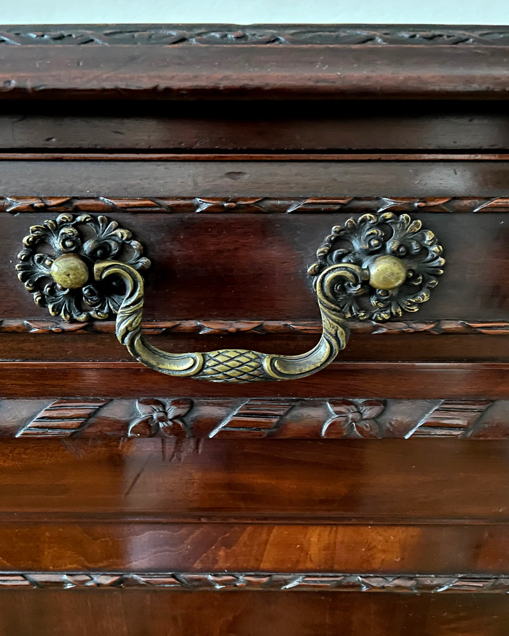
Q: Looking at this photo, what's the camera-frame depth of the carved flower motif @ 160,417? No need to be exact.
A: Roughly 8 inches.
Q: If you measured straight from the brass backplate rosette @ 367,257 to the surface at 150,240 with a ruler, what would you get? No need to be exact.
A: It comes to 3 inches.
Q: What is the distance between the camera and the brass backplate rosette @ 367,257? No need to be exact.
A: The camera is 7 inches from the brass backplate rosette @ 367,257.
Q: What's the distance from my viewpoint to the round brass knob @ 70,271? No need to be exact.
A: 6 inches, roughly.
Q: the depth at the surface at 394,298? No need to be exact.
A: Around 7 inches.
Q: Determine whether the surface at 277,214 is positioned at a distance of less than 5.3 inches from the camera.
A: No.
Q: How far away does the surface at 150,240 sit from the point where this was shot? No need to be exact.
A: Depth: 7 inches.
